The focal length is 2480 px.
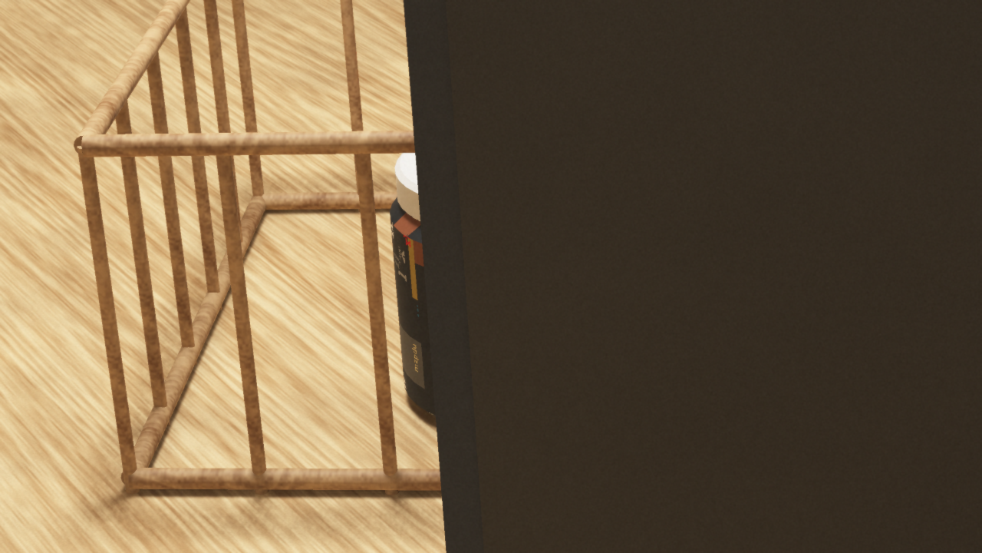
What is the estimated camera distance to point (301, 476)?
0.905 metres

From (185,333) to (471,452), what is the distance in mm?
469

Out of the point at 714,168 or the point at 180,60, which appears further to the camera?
the point at 180,60

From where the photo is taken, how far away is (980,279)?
0.498 meters

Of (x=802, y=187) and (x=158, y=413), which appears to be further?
(x=158, y=413)

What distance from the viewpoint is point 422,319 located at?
0.930m

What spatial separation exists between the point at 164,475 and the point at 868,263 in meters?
0.460

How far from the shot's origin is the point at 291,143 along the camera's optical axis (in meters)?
0.846

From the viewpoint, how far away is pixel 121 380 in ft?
2.942

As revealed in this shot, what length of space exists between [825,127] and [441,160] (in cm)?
8.0

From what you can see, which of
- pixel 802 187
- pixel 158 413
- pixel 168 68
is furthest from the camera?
pixel 168 68

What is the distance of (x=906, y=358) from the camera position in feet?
1.672

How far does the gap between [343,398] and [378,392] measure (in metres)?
0.089

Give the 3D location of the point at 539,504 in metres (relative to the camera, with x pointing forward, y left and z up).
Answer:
(0.546, -0.011, -0.050)

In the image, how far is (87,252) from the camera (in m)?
1.112

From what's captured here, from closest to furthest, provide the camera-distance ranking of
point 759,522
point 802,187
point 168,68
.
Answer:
point 802,187 → point 759,522 → point 168,68

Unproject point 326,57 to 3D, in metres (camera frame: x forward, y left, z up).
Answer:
(1.318, 0.087, 0.116)

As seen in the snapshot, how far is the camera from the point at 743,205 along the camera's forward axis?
503 mm

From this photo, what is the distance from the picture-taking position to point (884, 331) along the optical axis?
0.508 meters

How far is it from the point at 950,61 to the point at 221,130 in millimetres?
623

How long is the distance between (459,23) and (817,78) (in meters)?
0.073

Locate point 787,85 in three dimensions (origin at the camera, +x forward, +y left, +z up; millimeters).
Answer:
(490, -59, 38)

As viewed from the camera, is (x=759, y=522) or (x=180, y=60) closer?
(x=759, y=522)
